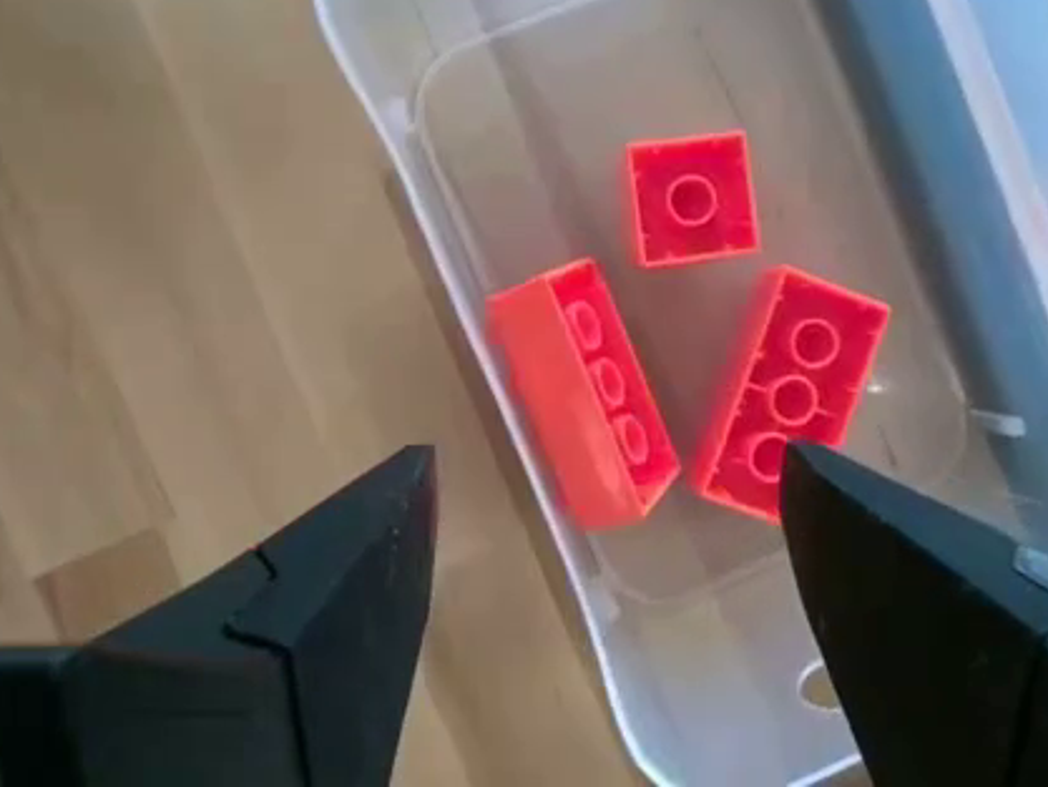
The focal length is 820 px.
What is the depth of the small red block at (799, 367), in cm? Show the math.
Actual size ≈ 6.5 cm
Edge pixels: (748, 511), (829, 286)
Size in pixels = √((829 − 748)² + (511 − 286)²) = 239 px
Depth = focal length × actual size / size in pixels = 820 × 6.5 / 239 = 22.3 cm
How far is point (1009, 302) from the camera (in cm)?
24.5
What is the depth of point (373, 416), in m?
0.236
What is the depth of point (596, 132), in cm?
23.8
